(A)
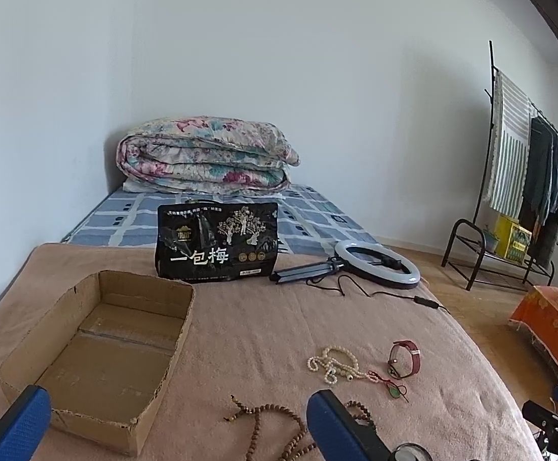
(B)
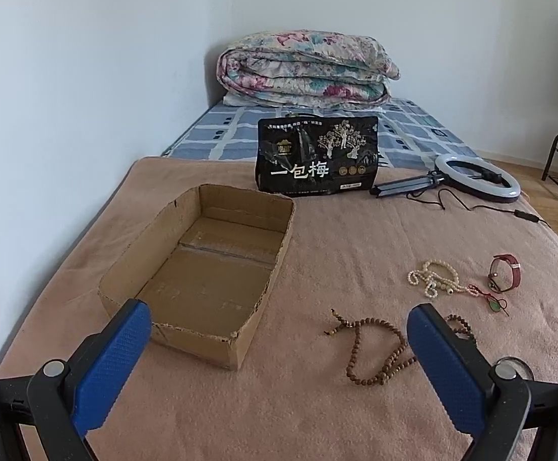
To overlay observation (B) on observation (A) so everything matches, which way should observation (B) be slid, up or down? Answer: down
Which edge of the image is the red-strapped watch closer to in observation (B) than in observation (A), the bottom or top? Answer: top
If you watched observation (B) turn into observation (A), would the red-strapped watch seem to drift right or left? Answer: left
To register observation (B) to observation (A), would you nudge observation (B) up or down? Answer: down
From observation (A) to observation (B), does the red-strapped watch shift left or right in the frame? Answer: right
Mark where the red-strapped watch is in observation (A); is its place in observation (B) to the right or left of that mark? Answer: right
